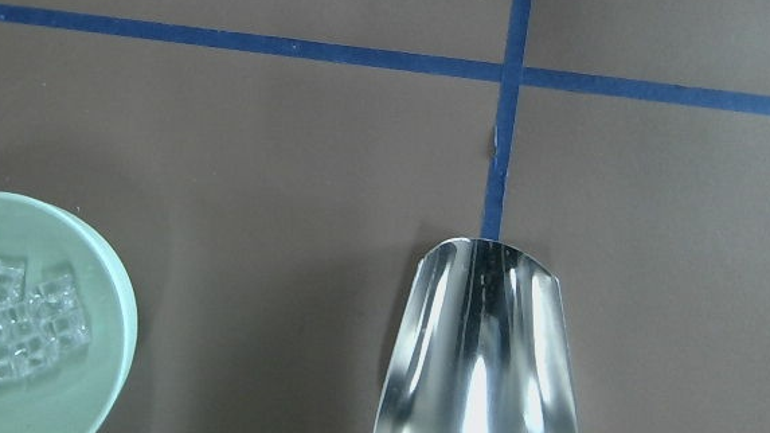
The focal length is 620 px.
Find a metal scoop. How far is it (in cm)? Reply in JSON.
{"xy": [476, 402], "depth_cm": 30.4}
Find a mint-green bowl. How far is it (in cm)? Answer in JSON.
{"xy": [19, 429], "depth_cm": 32.5}
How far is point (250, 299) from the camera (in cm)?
34.0
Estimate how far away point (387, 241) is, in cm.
33.7
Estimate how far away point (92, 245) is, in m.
0.302
